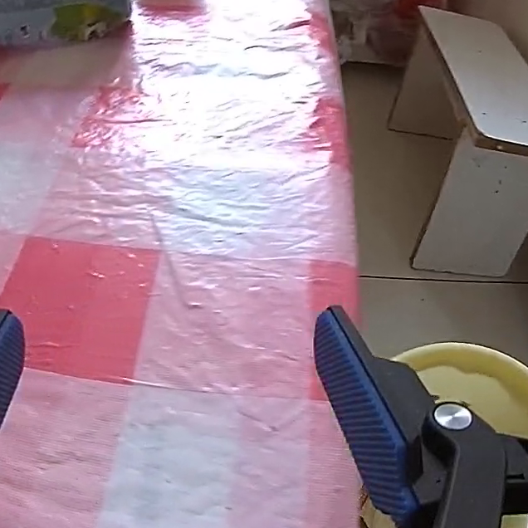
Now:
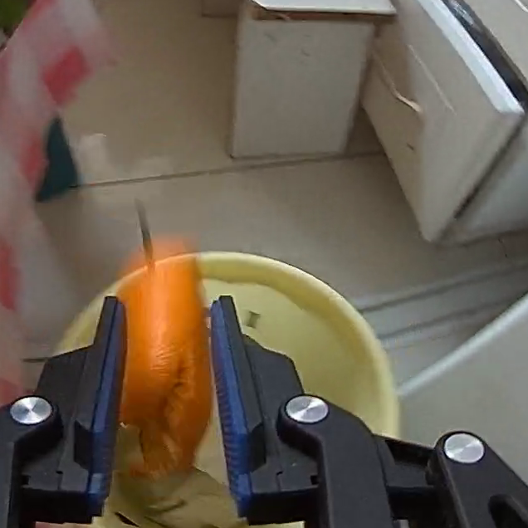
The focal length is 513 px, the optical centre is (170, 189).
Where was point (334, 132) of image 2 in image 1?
[503, 259]
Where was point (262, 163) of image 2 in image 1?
[438, 278]
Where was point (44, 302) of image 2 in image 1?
hidden
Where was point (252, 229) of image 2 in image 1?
[425, 336]
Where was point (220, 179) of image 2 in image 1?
[401, 286]
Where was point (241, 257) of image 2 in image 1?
[482, 349]
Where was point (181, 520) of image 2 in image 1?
out of view
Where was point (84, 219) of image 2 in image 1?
hidden
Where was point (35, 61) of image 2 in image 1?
hidden
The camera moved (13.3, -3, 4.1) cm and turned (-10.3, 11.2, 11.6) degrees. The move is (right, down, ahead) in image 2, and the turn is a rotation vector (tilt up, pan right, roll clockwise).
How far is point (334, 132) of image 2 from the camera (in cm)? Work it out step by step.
Same point in image 1: (503, 259)
Lens distortion: too large to triangulate
Estimated depth ≈ 68.1 cm
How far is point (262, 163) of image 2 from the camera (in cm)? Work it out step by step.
Same point in image 1: (438, 278)
Lens distortion: too large to triangulate
Estimated depth ≈ 70.6 cm
